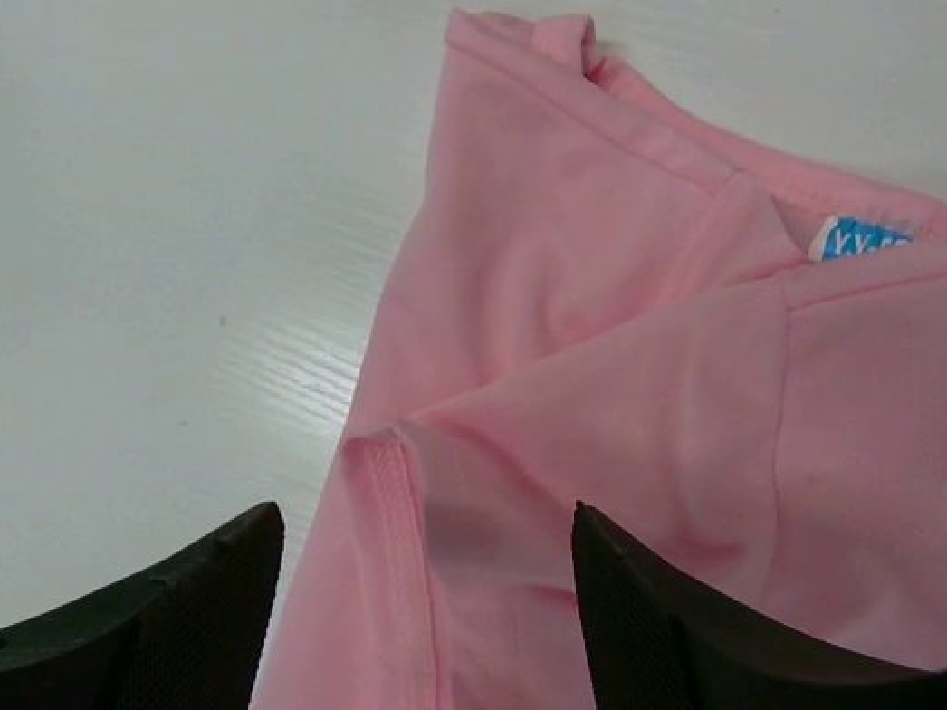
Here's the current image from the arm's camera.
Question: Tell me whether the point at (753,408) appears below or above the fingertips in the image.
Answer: Above.

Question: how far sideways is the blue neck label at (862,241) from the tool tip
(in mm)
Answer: Right 108mm.

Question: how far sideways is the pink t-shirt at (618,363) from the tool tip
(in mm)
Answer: Right 49mm.

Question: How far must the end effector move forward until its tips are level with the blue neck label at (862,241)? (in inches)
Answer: 2.7in.

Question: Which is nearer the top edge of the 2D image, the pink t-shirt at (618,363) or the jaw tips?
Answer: The pink t-shirt at (618,363).

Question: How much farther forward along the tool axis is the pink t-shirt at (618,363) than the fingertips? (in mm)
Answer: 52mm.

